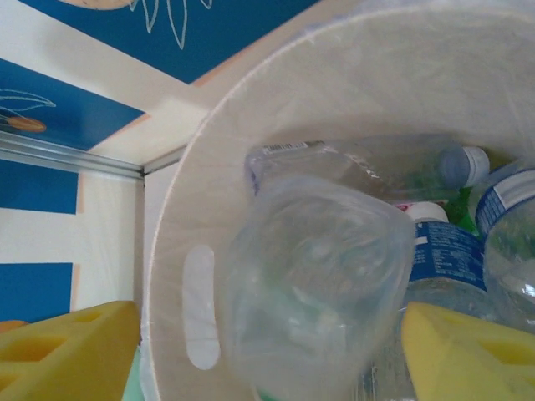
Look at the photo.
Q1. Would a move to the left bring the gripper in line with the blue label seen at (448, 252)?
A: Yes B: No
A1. B

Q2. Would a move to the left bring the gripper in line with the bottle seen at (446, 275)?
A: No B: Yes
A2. A

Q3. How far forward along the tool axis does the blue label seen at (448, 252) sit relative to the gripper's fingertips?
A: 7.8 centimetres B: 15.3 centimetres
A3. A

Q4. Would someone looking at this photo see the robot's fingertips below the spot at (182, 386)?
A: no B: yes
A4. A

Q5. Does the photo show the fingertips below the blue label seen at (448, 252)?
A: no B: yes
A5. B

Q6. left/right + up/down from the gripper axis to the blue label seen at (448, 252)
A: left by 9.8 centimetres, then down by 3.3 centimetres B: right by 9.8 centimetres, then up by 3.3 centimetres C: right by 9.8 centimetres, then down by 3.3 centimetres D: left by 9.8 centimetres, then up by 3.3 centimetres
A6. C

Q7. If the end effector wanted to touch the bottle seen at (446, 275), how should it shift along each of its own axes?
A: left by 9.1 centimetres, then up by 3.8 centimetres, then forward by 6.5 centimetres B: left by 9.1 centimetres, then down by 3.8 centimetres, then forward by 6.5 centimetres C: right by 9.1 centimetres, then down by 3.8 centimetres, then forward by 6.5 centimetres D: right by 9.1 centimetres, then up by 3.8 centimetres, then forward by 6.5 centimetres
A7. C

